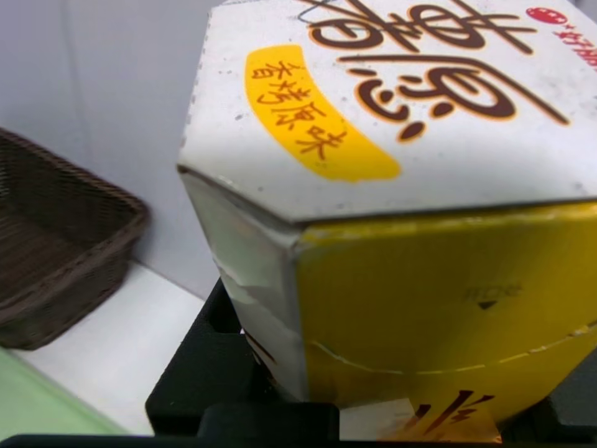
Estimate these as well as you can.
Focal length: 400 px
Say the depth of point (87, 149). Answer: 48.9 centimeters.
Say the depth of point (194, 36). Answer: 34.2 centimeters.
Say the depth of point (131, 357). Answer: 43.8 centimeters.
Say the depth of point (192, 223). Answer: 45.5 centimeters.
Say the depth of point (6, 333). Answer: 38.3 centimeters.
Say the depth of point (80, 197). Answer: 50.3 centimeters.
